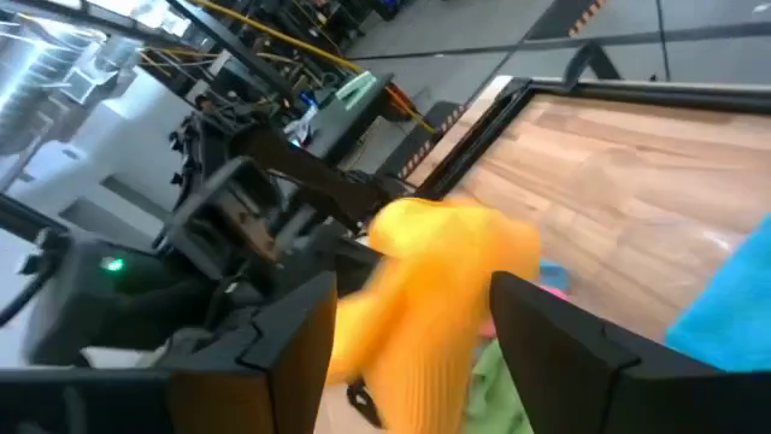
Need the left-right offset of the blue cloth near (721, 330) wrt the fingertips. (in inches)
Right: 10.2 in

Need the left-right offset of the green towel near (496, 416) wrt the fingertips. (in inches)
Right: 4.1 in

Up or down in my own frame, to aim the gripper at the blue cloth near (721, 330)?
Down

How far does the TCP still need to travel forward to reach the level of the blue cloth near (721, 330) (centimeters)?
Around 16.2 cm

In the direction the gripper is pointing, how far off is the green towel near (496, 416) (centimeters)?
Around 19.9 cm

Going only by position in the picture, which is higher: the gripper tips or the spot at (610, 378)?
The gripper tips

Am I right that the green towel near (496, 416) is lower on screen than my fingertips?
Yes

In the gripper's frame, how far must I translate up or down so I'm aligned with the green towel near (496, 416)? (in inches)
Down: 10.4 in

